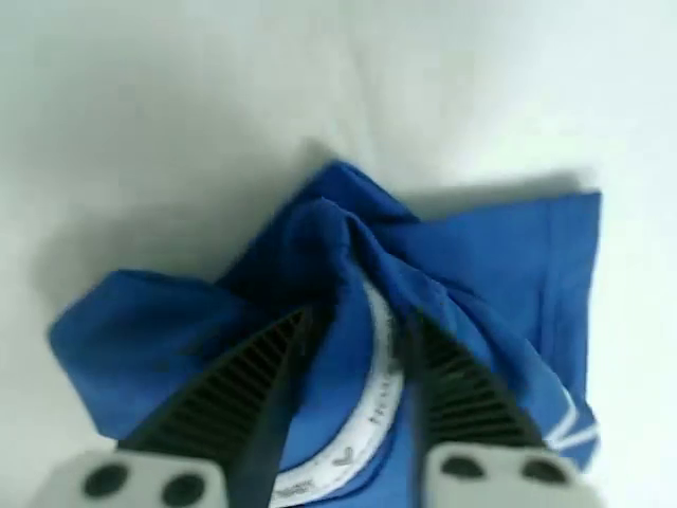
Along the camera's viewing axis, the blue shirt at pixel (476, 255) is 16.2 centimeters out.
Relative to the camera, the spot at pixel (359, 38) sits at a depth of 14.5 centimeters.
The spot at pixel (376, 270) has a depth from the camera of 14.1 centimeters.
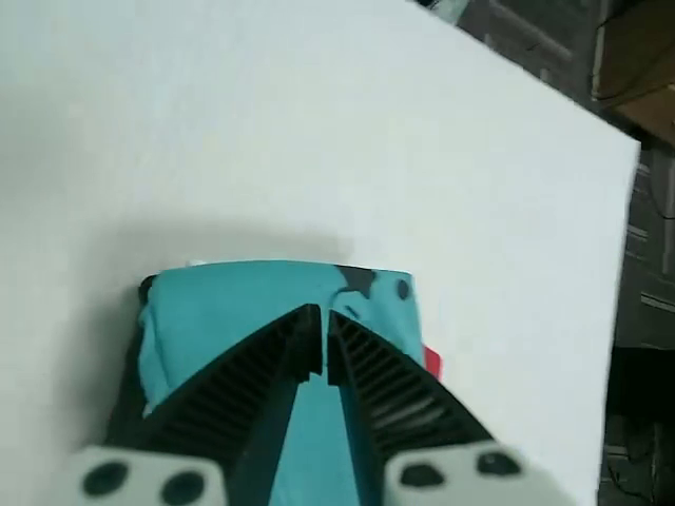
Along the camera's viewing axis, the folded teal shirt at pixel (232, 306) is 20.8 centimeters out.
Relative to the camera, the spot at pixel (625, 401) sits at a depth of 123.2 centimeters.
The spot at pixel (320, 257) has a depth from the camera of 28.6 centimeters.
